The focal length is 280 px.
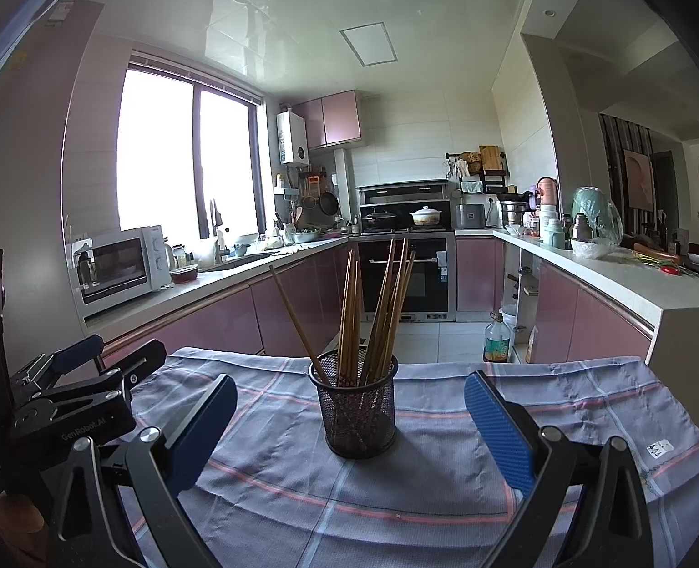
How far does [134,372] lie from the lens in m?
0.117

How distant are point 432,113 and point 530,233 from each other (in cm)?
174.8

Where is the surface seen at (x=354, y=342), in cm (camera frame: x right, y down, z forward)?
(0.6, 6.6, 31.2)

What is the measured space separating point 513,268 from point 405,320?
3.718ft

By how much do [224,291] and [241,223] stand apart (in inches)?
55.29

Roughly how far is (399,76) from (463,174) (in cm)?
117.0

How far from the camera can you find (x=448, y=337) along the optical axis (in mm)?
2106

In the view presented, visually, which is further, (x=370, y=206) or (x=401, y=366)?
(x=370, y=206)

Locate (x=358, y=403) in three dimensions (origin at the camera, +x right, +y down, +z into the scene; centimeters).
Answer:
(0.9, 11.0, 24.1)

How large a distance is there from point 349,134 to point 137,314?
2.554 meters

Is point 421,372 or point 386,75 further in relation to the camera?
point 386,75

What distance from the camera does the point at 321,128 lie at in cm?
259.3

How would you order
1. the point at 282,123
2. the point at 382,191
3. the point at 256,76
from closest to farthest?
1. the point at 256,76
2. the point at 282,123
3. the point at 382,191

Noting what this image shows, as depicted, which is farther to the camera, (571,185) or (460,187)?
(460,187)

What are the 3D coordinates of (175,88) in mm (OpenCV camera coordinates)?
(-1209, -1400, 1312)

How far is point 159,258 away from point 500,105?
3.007 m

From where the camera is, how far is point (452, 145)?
2.492 m

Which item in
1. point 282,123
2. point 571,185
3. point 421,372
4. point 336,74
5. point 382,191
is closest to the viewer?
point 421,372

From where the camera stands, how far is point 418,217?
242.1 centimetres

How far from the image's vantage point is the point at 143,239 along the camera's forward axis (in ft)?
2.674

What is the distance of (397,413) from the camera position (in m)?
0.326

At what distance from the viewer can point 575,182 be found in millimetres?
1200

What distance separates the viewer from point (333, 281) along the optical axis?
2.200 metres
